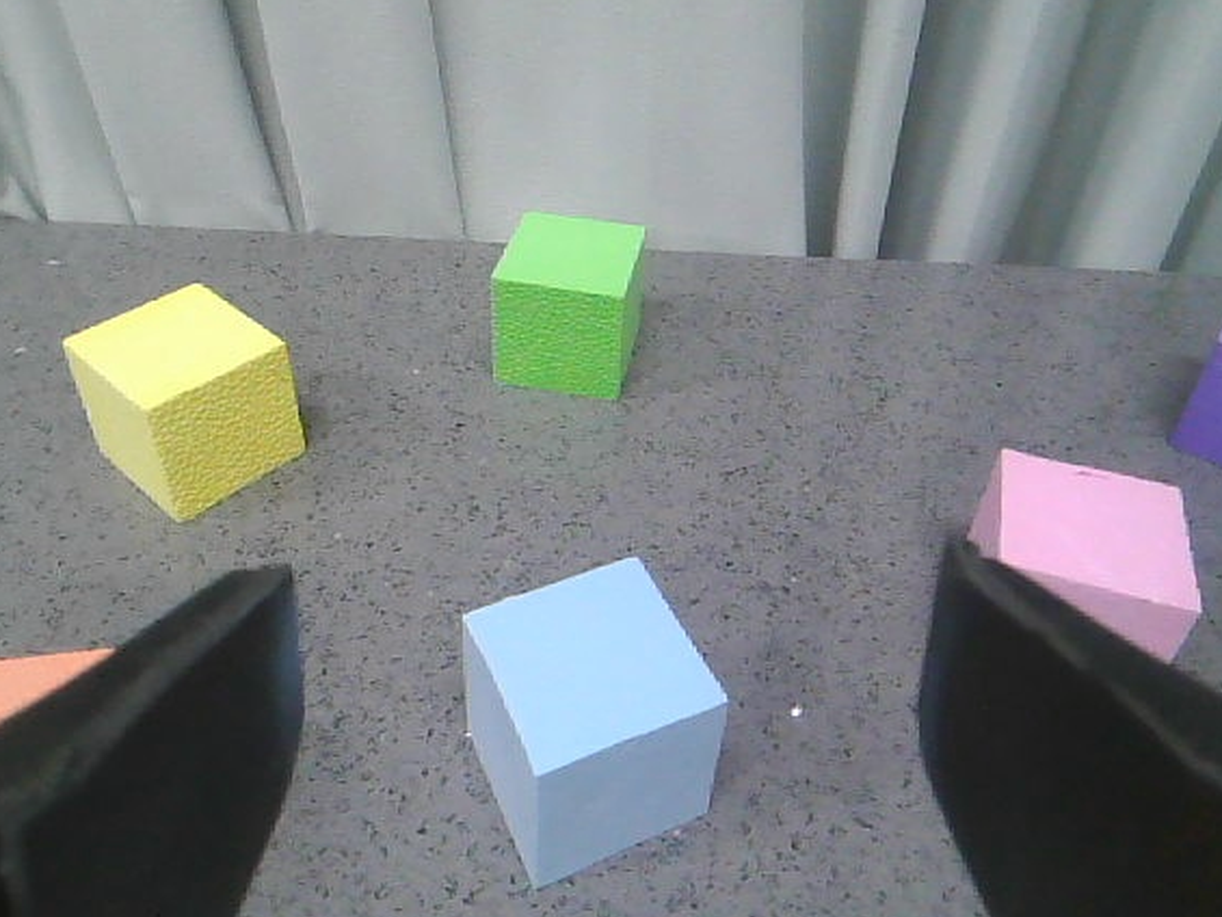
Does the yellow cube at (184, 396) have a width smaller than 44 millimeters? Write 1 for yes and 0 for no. 0
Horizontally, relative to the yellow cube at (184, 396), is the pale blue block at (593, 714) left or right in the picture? right
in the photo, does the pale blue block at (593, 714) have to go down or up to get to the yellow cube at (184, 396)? up
